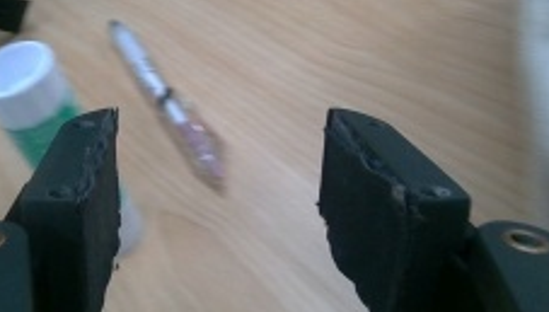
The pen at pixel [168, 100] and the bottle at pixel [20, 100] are 4.6 in apart.
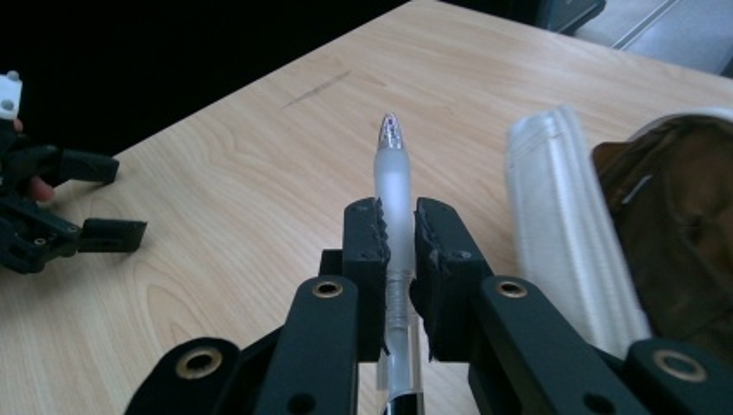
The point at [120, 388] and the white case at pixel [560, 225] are 9.7 in apart.
